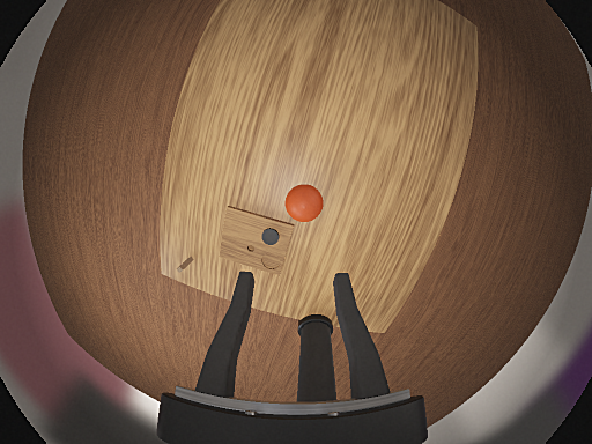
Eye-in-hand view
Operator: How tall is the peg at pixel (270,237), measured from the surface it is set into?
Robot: Approximately 6 mm
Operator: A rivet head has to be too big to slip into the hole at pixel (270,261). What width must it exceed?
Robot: Approximately 39 mm
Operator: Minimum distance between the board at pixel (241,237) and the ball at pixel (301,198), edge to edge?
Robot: Approximately 25 mm
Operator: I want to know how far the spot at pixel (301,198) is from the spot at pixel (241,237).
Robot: Approximately 162 mm
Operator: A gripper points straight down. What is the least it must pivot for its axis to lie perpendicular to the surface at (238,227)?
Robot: Approximately 0°
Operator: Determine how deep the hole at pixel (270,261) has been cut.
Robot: Approximately 4 mm
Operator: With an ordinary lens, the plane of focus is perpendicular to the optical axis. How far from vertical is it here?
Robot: Approximately 73°
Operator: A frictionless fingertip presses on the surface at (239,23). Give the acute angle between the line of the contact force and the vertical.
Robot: Approximately 0°
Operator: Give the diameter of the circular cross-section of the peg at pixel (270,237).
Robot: Approximately 34 mm
